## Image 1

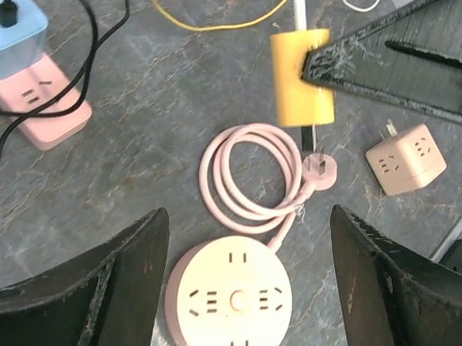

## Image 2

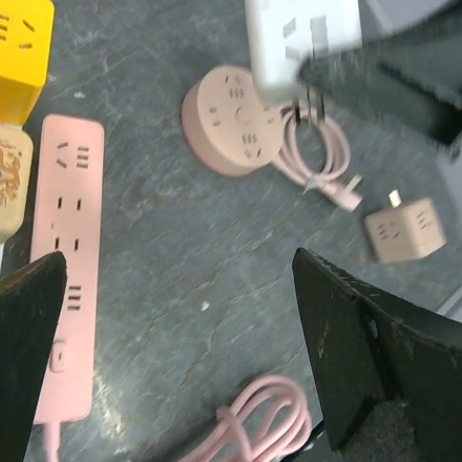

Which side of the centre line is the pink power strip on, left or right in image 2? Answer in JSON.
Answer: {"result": "left"}
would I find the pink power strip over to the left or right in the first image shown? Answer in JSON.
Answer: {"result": "left"}
